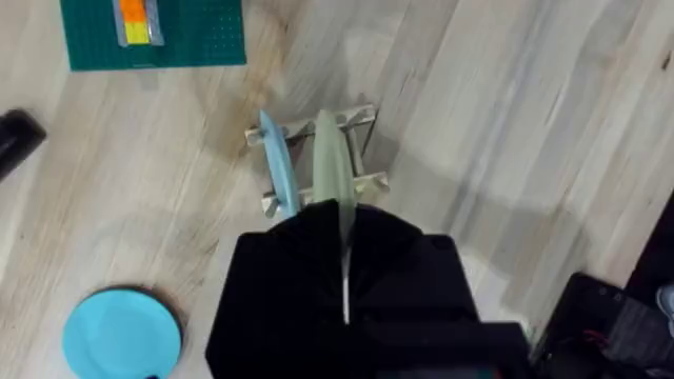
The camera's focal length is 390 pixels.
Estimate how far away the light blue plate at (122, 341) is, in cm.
38.0
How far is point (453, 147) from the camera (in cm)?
40.2
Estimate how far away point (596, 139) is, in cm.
41.6
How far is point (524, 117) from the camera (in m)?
0.405
